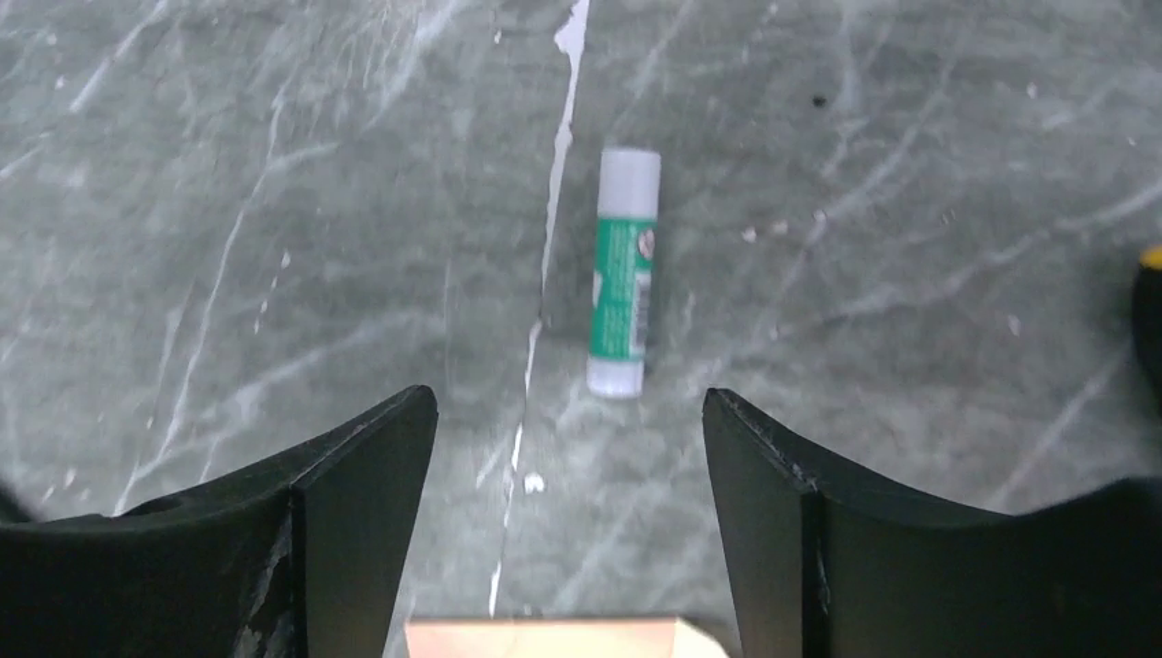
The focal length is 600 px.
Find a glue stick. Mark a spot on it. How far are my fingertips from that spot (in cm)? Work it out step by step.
Where the fingertips would meet: at (568, 401), depth ≈ 14.9 cm
Glue stick: at (631, 165), depth ≈ 19.1 cm
Ahead = object depth − fingertip depth = 19.1 − 14.9 = 4.2 cm
Right of the fingertips ≈ 1.8 cm
Down from the fingertips ≈ -7.0 cm
Total distance = √(ahead² + right² + down²) = √(4.2² + 1.8² + (-7.0)²) = 8.4 cm
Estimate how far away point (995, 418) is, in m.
0.205
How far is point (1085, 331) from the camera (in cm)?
19.7
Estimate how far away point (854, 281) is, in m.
0.204
